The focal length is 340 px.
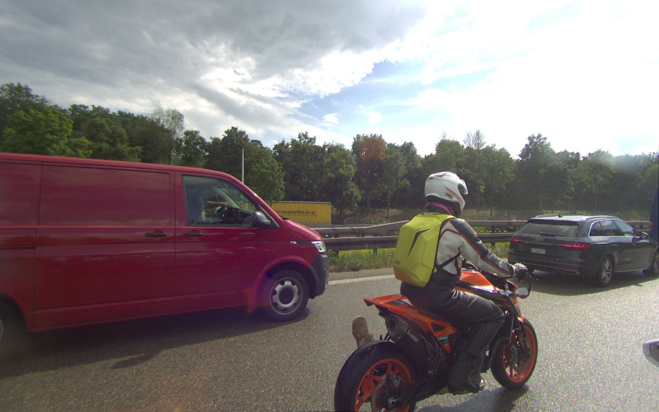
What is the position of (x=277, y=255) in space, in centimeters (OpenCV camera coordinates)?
(-70, 58, 434)

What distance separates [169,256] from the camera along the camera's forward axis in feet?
12.0

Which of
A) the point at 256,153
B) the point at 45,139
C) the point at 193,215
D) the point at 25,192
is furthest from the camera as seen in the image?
the point at 256,153

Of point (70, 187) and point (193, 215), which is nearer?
point (70, 187)

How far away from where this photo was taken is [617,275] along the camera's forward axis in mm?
7956

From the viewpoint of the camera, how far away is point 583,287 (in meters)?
6.60

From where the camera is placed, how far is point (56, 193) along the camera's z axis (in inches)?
129

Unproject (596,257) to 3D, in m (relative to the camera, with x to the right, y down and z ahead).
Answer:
(5.40, 0.96, 6.90)

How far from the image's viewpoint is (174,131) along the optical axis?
54.4m

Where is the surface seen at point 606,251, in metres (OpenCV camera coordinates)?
(5.75, 0.87, 7.09)

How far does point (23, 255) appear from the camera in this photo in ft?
10.1

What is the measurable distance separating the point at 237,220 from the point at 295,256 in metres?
0.88

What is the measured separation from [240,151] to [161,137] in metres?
12.8

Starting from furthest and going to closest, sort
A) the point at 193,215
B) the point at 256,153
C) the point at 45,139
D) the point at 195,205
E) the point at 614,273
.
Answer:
the point at 256,153 > the point at 45,139 > the point at 614,273 > the point at 195,205 > the point at 193,215

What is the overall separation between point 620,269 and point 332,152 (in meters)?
52.9

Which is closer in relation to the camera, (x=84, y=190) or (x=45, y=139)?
(x=84, y=190)

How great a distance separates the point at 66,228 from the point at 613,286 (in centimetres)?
894

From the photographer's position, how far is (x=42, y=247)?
318 centimetres

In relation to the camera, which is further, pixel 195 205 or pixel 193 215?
pixel 195 205

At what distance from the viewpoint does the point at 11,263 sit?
3039 millimetres

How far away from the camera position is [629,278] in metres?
7.51

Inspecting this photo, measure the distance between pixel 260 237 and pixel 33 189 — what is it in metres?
2.25

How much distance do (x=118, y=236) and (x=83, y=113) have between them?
2563 inches
